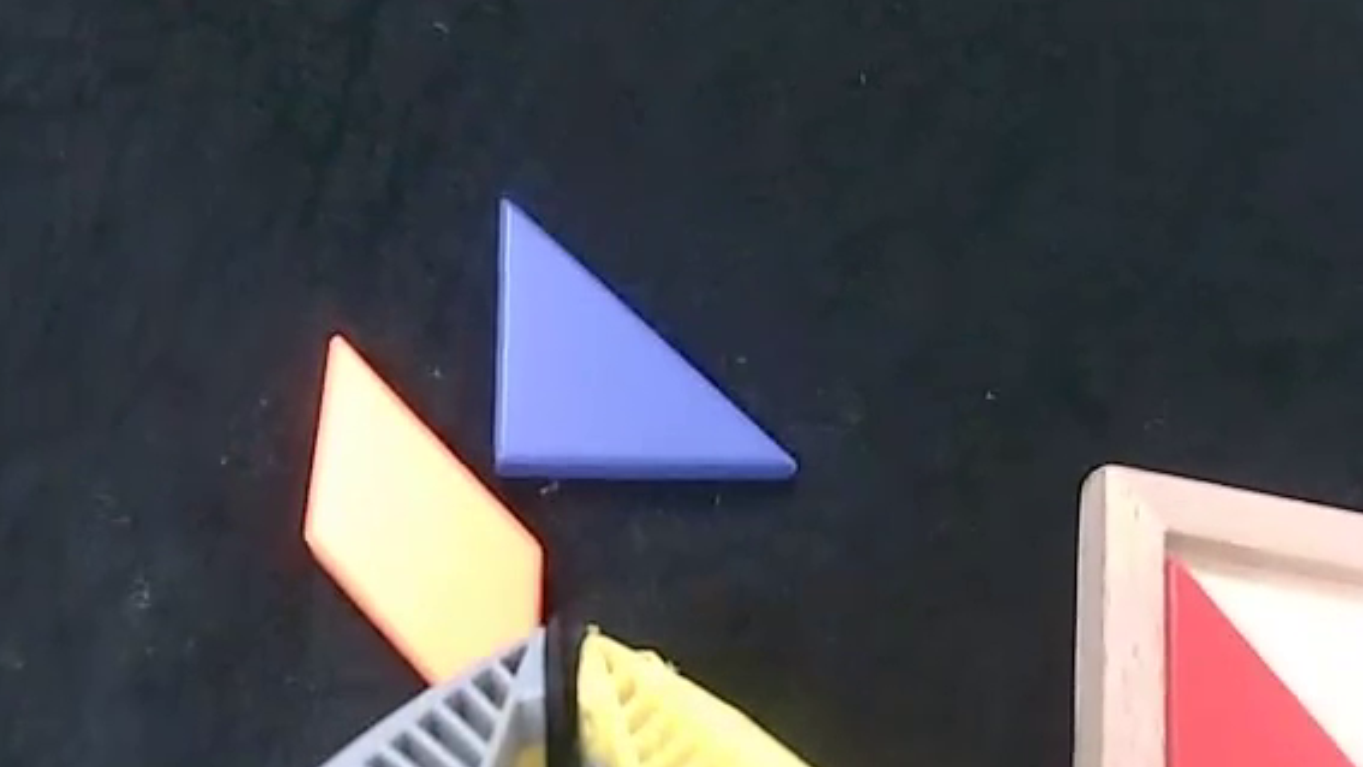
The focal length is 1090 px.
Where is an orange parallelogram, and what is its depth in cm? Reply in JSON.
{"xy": [417, 515], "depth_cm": 17.1}
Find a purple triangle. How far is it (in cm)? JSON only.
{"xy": [597, 383], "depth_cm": 18.3}
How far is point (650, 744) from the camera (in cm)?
11.3
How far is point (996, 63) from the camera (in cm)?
21.7
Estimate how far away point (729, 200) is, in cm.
20.3
